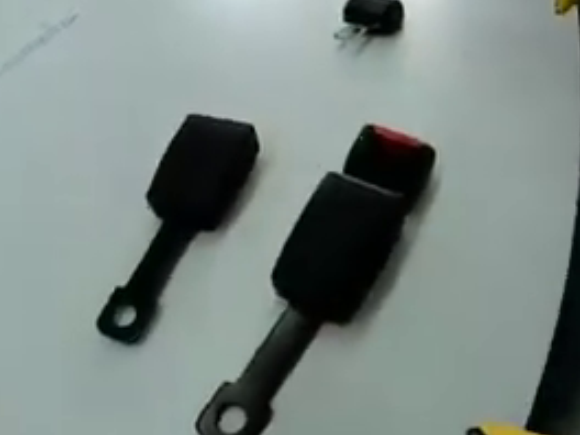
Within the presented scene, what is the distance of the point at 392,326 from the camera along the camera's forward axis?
23.3cm

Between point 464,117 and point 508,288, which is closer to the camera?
point 508,288

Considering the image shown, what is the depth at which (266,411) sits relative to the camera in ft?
0.677

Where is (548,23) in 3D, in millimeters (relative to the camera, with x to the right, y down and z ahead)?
(292, -204, 424)

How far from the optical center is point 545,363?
215 mm

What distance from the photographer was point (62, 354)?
8.87 inches

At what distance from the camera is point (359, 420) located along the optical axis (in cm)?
20.4

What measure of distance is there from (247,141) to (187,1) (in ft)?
0.909

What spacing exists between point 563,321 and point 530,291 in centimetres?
4.2

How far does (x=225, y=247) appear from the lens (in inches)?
10.53

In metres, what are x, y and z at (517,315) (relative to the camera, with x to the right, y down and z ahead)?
(0.127, 0.053, 0.231)

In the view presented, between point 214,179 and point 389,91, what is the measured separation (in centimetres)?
16.4

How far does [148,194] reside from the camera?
10.85 inches

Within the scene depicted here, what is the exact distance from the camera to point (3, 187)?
306 mm

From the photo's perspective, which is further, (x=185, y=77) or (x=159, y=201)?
(x=185, y=77)

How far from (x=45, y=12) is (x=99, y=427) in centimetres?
53.0

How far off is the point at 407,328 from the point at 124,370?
148mm

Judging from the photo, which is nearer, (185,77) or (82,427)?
(82,427)

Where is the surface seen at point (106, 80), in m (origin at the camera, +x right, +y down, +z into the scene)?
(-0.162, -0.125, 0.384)

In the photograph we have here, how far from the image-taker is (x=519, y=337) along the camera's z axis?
22.4 cm

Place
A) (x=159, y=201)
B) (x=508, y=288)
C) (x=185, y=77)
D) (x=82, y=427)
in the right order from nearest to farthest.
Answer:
(x=82, y=427) < (x=508, y=288) < (x=159, y=201) < (x=185, y=77)

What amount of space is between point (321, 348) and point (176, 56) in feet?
0.973

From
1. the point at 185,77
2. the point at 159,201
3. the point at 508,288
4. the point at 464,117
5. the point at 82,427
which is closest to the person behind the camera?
the point at 82,427
